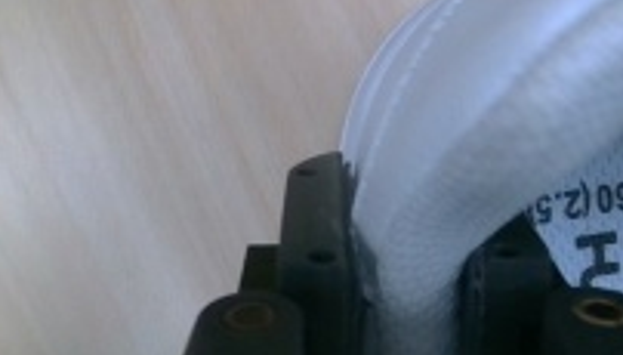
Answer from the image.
<question>Give an estimate of the distance between the surface at (420, 338) and the surface at (464, 263). Answer in a sentence.</question>
<answer>The estimated distance from the surface at (464, 263) to the surface at (420, 338) is 11 mm.</answer>
<question>Which has the larger distance to the camera, the surface at (411, 23) or the surface at (106, 180)? Answer in a sentence.</question>
<answer>Of the surface at (411, 23) and the surface at (106, 180), the more remote from the camera is the surface at (106, 180).</answer>
<question>Depth to the surface at (390, 226), please. Answer in a sentence.</question>
<answer>The depth of the surface at (390, 226) is 80 mm.</answer>
<question>Depth to the surface at (387, 263), please. Answer in a sentence.</question>
<answer>From where the picture was taken, the surface at (387, 263) is about 82 mm away.</answer>
<question>How far are the surface at (387, 263) and the surface at (411, 23) from each other? Answer in a sentence.</question>
<answer>Between the surface at (387, 263) and the surface at (411, 23), the distance is 76 mm.</answer>
<question>how far away is the surface at (464, 263) from the camera in this shot
Answer in a sentence.</question>
<answer>As far as I can tell, the surface at (464, 263) is 81 mm from the camera.</answer>
<question>Work out which of the surface at (66, 146) and the surface at (420, 338) is closer to the camera. Answer in a sentence.</question>
<answer>Of the two, the surface at (66, 146) and the surface at (420, 338), the one nearest the camera is the surface at (420, 338).</answer>
